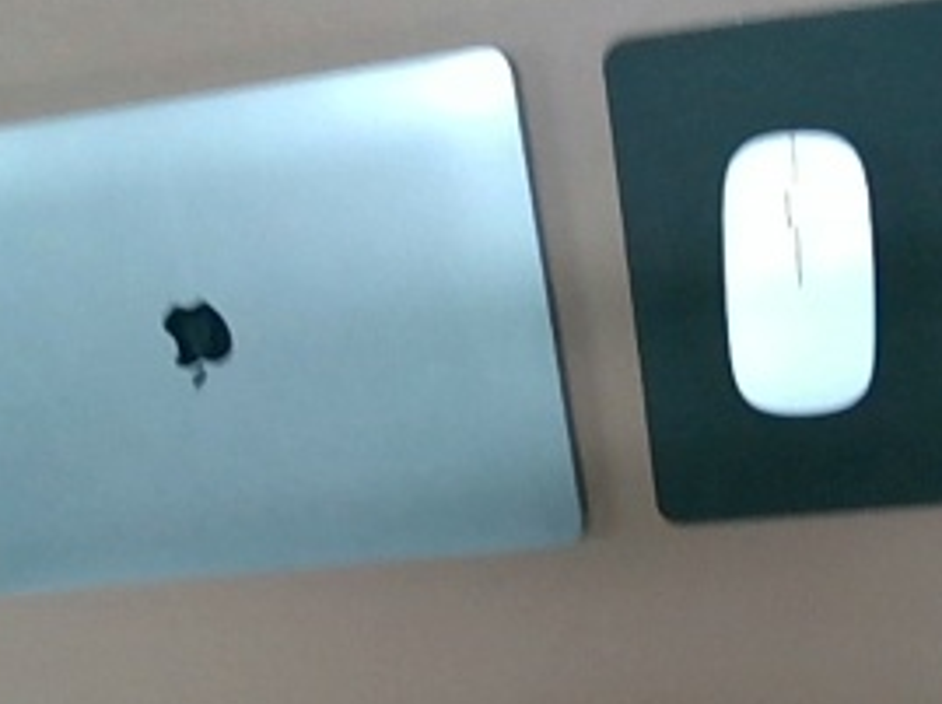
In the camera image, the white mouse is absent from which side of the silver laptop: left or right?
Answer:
left
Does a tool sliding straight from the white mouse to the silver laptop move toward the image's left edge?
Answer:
yes
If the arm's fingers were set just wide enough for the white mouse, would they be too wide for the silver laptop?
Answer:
no
